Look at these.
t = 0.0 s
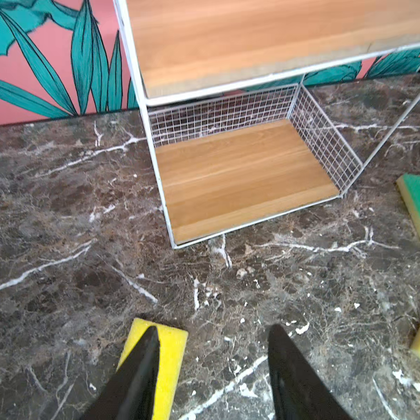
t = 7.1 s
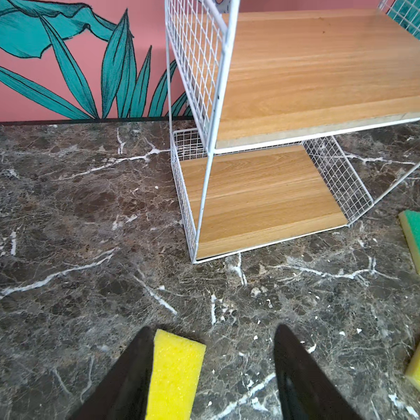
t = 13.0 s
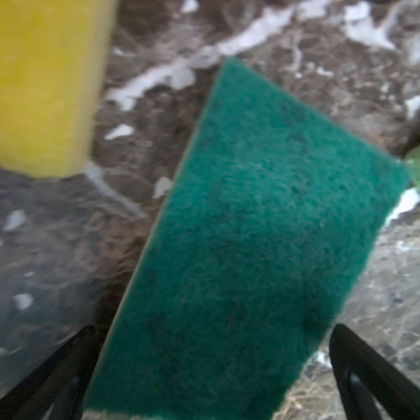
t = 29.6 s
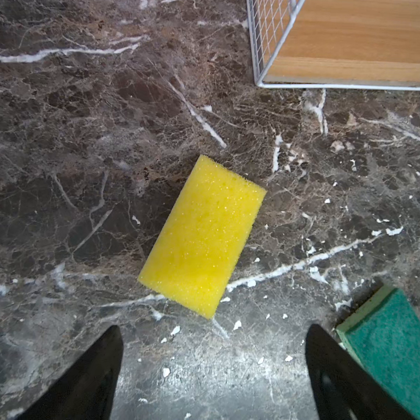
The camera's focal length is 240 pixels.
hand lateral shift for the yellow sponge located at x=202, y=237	0.6 cm left
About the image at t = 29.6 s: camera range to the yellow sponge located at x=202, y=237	20.0 cm
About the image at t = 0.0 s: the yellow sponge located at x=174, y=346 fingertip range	22.0 cm
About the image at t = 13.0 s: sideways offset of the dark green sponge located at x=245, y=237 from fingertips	1.3 cm right
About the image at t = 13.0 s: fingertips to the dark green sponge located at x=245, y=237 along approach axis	0.9 cm
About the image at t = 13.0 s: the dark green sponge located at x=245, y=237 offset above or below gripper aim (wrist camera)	4.0 cm up
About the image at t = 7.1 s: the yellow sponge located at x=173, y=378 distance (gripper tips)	24.9 cm
